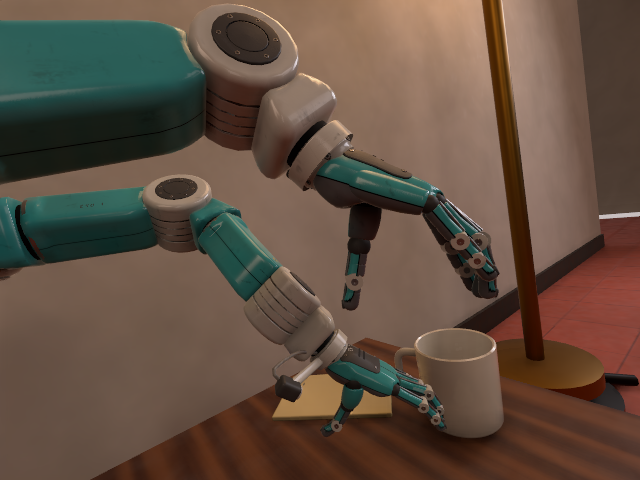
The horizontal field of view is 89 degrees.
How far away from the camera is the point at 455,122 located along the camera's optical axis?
162.0cm

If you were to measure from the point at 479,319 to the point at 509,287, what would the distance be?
1.365 feet

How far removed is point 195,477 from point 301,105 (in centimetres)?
45.9

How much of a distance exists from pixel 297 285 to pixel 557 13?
3512mm

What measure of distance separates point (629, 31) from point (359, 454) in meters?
6.665

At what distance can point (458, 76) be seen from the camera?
1.654 m

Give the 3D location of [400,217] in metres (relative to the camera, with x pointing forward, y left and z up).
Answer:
(1.339, -0.334, 0.093)

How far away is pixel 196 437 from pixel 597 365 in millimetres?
1207

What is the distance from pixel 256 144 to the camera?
192 mm

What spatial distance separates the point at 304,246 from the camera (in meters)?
1.048

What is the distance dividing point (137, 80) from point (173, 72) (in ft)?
0.054

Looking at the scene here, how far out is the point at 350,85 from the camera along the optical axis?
1198 millimetres

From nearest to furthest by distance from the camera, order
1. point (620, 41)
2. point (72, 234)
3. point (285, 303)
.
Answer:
point (285, 303), point (72, 234), point (620, 41)

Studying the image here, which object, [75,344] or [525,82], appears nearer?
[75,344]

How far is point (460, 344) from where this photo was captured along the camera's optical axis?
0.465m

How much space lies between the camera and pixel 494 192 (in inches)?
72.32

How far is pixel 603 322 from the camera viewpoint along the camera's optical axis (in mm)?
1585

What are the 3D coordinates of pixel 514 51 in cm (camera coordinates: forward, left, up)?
(207.1, -124.7, 120.8)

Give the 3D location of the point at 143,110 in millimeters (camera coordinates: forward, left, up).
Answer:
(148, 81, 59)

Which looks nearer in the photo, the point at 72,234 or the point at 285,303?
the point at 285,303

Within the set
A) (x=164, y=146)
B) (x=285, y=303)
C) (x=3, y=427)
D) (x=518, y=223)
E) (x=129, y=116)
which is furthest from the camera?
(x=518, y=223)

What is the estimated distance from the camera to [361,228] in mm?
199

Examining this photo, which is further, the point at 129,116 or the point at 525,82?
the point at 525,82
